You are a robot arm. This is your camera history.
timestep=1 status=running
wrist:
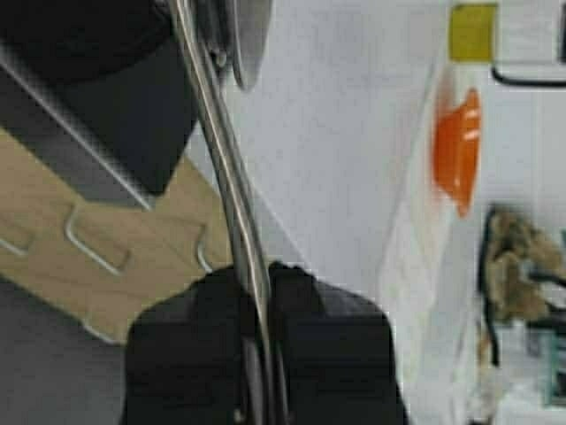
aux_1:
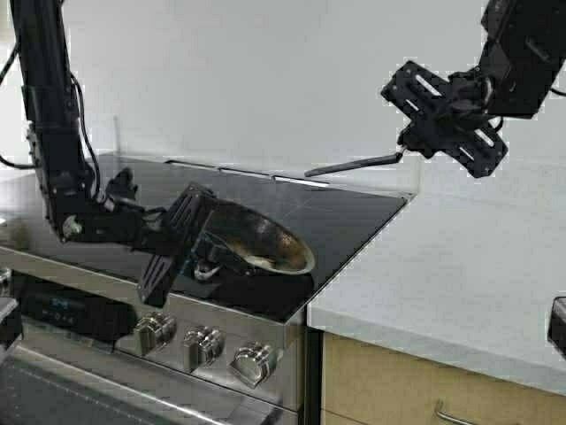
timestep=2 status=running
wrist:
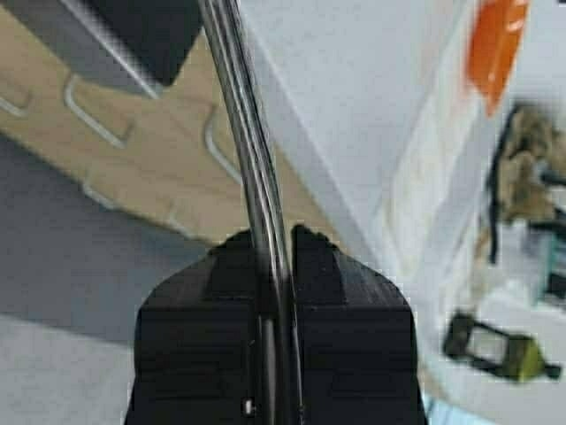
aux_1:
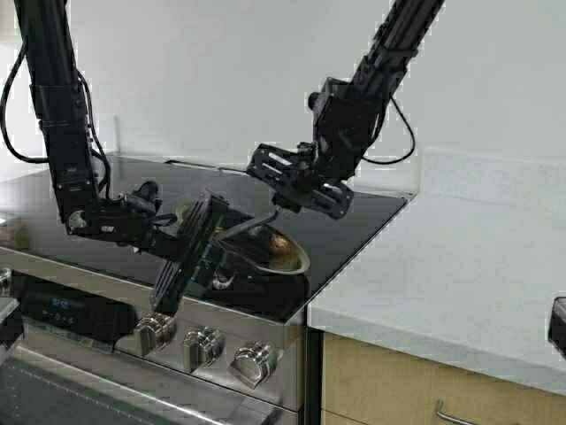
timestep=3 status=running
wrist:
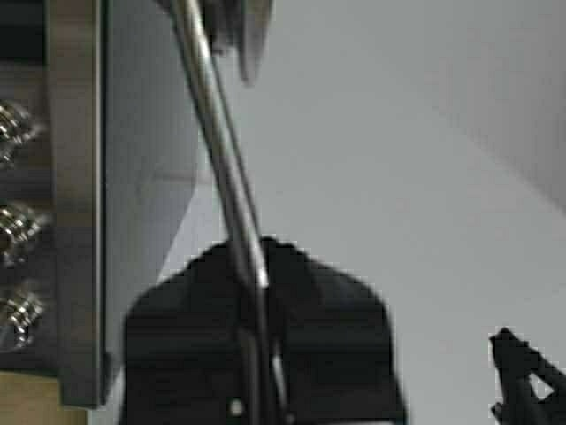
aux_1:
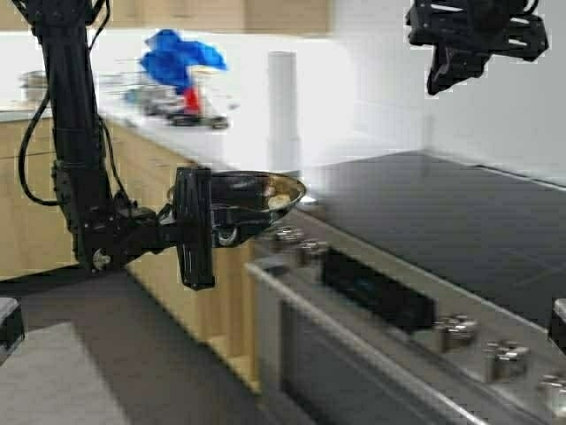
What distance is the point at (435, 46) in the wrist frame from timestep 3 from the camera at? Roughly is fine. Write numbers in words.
eighty-seven centimetres

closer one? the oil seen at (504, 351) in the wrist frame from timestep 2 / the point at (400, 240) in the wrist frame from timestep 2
the point at (400, 240) in the wrist frame from timestep 2

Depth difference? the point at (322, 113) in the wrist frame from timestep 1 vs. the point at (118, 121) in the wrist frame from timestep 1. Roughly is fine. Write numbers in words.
twenty-two centimetres

